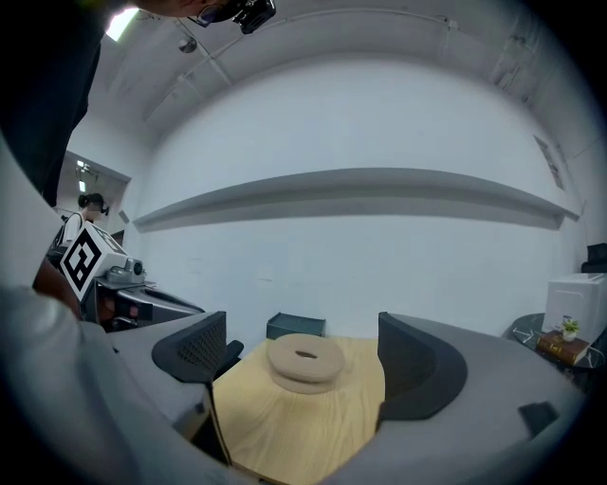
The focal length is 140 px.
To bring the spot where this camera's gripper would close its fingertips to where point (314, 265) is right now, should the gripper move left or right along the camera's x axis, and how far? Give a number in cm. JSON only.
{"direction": "right", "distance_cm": 6.3}

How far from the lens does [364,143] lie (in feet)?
1.77

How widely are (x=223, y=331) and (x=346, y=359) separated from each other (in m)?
0.56

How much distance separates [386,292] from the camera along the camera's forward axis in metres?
0.58

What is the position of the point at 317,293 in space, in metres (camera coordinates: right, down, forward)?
(0.069, 0.248, 0.669)

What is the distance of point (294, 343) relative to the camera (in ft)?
1.28

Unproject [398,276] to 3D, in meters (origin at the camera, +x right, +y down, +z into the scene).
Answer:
(0.438, 0.156, 0.575)

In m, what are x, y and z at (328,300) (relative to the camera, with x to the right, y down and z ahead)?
(0.122, 0.280, 0.650)

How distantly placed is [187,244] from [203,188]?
508 millimetres

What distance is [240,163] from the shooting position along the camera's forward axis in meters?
0.71

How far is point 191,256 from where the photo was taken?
93.9 centimetres

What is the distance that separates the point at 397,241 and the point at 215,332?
725mm

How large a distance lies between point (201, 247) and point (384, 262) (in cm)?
115.2

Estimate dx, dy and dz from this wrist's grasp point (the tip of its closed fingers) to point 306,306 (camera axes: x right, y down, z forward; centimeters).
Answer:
(2.6, 26.6, 56.7)

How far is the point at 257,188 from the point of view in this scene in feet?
2.43

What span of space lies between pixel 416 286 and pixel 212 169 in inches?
51.87

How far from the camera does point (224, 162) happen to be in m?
0.76

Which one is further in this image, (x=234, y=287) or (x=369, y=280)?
(x=234, y=287)

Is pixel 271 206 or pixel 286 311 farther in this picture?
pixel 271 206

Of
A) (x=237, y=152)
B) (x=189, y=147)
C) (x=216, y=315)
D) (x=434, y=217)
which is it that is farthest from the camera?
(x=189, y=147)

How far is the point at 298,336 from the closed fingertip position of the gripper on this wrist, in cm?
40.6

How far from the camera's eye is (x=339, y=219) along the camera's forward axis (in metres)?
0.69

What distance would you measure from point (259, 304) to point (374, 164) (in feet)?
2.90

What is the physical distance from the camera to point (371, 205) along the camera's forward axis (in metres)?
0.65

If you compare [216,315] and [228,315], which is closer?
[216,315]

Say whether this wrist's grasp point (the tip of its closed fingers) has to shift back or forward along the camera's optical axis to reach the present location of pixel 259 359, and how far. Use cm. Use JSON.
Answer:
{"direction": "forward", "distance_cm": 30.1}

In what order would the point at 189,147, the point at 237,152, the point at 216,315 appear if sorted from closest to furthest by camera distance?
the point at 216,315 → the point at 237,152 → the point at 189,147
